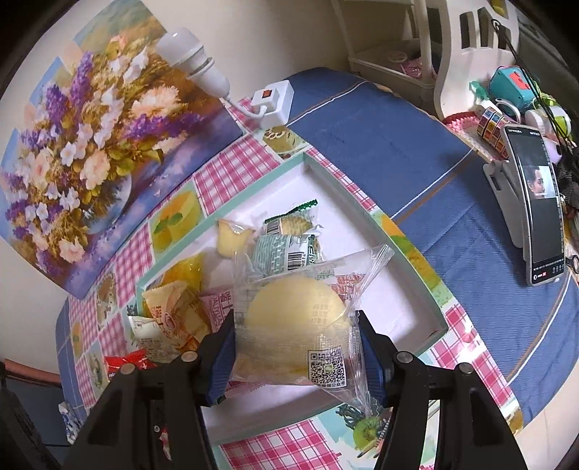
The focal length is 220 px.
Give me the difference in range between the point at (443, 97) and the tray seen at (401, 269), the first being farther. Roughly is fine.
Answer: about 27 mm
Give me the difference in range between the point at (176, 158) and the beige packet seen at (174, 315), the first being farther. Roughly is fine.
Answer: about 142 mm
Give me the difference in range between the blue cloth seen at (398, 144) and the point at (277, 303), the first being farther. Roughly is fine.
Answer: about 125 mm
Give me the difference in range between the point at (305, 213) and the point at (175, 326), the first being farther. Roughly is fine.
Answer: about 43 mm
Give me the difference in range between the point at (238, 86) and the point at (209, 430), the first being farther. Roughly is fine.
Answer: about 170 mm
